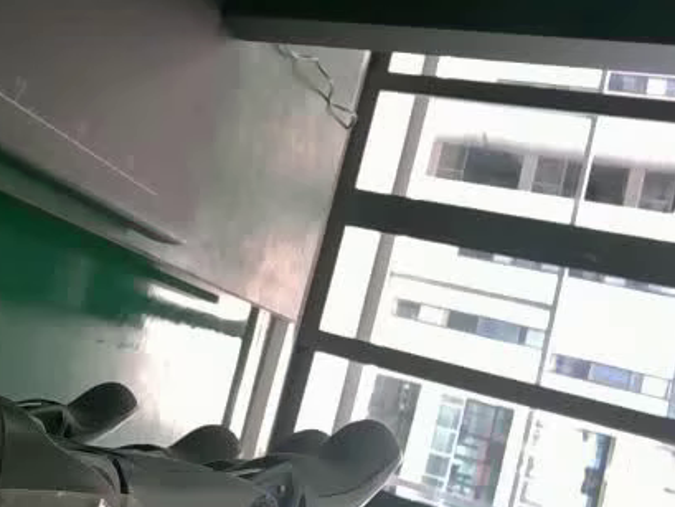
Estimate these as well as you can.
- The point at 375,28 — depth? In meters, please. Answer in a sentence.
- Looking through the camera, the point at 375,28 is about 0.32 m away.
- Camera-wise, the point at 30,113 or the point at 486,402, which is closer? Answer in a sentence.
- Of the point at 30,113 and the point at 486,402, nearest the camera position is the point at 30,113.
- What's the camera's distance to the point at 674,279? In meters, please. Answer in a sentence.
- The point at 674,279 is at a depth of 1.28 m.
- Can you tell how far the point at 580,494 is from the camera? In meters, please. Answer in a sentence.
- The camera's distance to the point at 580,494 comes out to 1.31 m.
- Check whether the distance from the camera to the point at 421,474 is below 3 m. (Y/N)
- Y
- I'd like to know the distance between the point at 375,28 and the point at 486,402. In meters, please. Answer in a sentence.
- A straight line from the point at 375,28 to the point at 486,402 would be 1.12 m long.
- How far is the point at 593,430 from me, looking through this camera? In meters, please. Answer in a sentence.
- The camera is separated from the point at 593,430 by 1.31 m.
